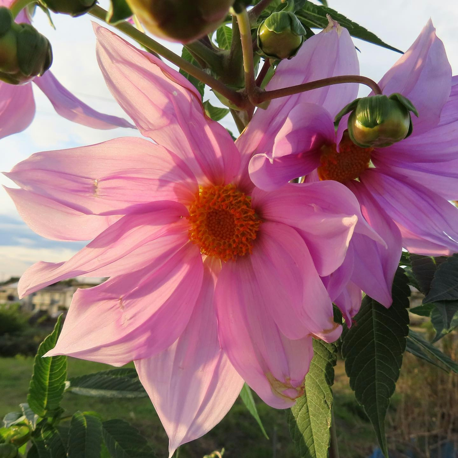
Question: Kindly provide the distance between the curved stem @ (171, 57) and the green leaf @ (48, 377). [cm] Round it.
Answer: Approx. 20 centimeters

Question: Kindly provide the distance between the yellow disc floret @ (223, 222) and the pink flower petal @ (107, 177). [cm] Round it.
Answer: Approx. 6 centimeters

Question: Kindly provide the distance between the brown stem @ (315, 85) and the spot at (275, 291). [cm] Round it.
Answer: Approx. 8 centimeters

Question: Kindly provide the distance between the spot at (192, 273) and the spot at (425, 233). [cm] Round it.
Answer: Approx. 10 centimeters

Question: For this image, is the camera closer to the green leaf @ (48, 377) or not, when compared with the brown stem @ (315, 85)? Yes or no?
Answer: No

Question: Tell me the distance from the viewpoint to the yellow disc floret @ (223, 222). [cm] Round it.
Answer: Approx. 29 centimeters

